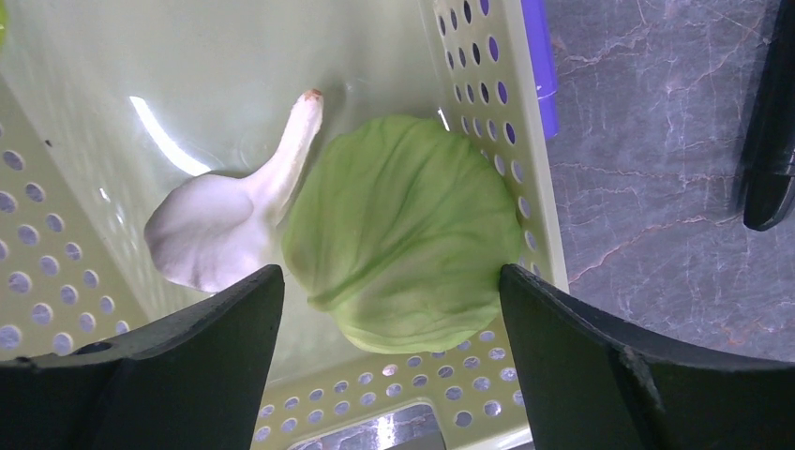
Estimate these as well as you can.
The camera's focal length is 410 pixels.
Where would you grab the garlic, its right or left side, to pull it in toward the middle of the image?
right
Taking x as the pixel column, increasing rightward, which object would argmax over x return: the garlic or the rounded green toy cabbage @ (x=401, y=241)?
the rounded green toy cabbage
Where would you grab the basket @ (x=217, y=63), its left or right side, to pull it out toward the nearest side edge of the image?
left
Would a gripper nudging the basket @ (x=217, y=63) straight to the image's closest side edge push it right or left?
left
